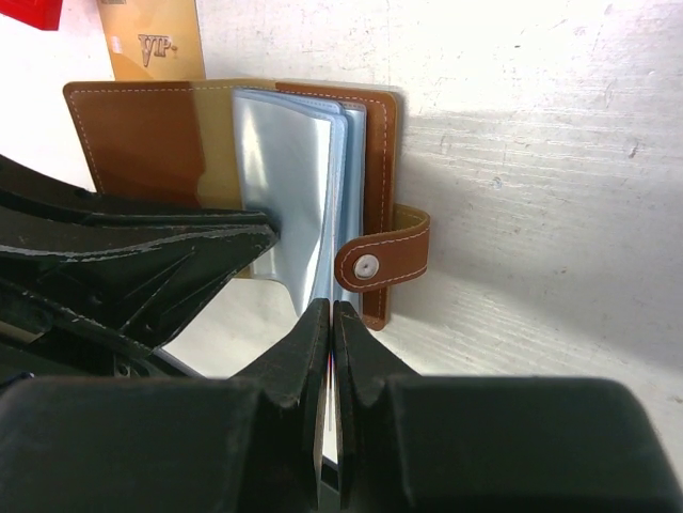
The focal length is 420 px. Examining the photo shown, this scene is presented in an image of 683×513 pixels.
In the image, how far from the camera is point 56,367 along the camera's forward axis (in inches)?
6.56

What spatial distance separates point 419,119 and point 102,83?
0.450 ft

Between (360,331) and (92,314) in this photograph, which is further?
(92,314)

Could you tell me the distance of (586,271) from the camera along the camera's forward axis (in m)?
0.132

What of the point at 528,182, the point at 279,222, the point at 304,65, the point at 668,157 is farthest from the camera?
the point at 279,222

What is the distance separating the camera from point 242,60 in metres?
0.184

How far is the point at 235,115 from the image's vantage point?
18.7 cm

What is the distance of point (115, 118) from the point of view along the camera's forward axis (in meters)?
0.189

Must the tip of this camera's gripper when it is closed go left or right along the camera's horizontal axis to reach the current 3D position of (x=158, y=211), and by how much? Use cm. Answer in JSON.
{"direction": "left", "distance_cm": 7.6}

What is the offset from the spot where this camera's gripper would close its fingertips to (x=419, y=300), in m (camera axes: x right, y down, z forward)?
(0.037, 0.001, 0.028)

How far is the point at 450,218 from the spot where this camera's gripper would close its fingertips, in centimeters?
5.4

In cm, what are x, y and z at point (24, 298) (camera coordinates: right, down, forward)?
(-11.4, 1.6, 15.0)

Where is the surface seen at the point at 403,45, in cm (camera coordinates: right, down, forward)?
(2.1, -6.9, 13.8)

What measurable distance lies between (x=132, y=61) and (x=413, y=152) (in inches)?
7.03

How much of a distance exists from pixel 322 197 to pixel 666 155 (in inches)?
4.36

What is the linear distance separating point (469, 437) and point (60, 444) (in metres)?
0.030

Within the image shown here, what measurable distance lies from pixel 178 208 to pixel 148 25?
0.334 ft

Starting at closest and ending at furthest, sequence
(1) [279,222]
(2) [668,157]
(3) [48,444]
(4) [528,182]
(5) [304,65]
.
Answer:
(3) [48,444]
(2) [668,157]
(4) [528,182]
(5) [304,65]
(1) [279,222]

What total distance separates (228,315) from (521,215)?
0.206m

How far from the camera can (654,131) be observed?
10.7cm

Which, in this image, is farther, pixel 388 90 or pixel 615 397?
pixel 388 90

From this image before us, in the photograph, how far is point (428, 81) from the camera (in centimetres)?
13.8

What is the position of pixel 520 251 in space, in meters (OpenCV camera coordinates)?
(0.061, -0.001, 0.142)

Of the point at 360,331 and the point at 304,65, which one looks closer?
the point at 360,331

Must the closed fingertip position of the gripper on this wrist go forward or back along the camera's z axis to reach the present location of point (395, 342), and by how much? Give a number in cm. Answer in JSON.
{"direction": "forward", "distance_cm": 4.7}

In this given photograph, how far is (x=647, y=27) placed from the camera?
101mm

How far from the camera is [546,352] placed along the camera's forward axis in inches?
5.94
